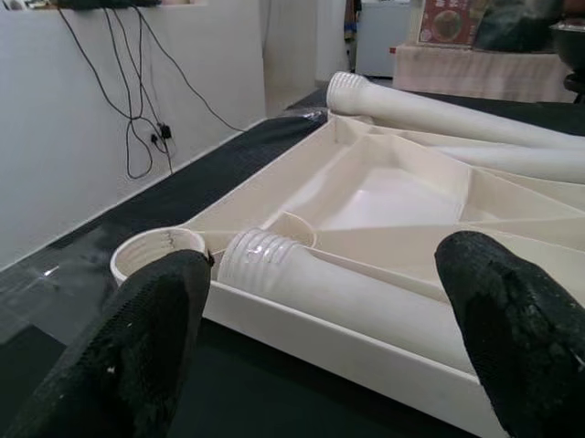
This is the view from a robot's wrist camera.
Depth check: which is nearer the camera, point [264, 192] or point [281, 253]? point [281, 253]
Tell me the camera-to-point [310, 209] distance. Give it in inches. 12.1 in
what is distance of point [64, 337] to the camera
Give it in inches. 8.4 in
